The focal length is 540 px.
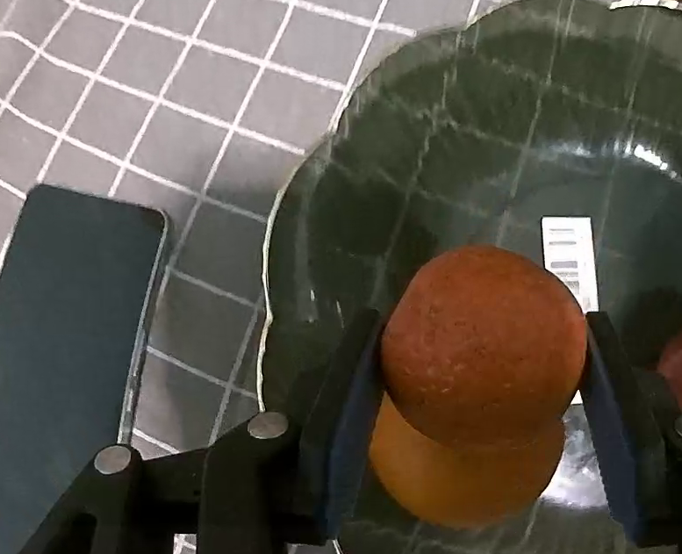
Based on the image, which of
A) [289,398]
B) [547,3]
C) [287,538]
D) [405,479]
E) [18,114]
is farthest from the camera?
[18,114]

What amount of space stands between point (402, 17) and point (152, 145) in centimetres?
12.4

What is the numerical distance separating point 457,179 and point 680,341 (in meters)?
0.106

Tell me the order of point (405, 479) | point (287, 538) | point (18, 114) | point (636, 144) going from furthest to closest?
point (18, 114) → point (636, 144) → point (405, 479) → point (287, 538)

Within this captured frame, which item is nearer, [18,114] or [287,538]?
[287,538]

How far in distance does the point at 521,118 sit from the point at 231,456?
7.20 inches

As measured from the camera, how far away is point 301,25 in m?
0.223

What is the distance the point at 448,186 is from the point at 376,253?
0.040 m

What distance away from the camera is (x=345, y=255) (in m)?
0.188

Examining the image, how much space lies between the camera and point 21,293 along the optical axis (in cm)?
19.8

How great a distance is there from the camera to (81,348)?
192 mm

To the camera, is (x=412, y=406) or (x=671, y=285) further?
(x=671, y=285)

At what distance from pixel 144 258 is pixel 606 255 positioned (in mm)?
182

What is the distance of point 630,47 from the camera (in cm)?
18.7

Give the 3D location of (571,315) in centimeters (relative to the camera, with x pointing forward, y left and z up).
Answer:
(9.9, -4.5, -0.9)

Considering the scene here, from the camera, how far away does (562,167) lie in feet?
0.667

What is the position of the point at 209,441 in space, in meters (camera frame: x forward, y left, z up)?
(0.193, 0.051, -0.062)

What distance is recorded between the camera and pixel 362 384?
10.1 centimetres

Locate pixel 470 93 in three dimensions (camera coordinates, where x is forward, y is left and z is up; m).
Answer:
(0.208, -0.052, 0.076)

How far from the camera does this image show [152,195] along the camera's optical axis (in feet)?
0.709

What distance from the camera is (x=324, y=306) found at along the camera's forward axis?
0.558 feet

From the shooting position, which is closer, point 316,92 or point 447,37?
point 447,37

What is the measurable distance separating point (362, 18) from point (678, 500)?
0.219 m
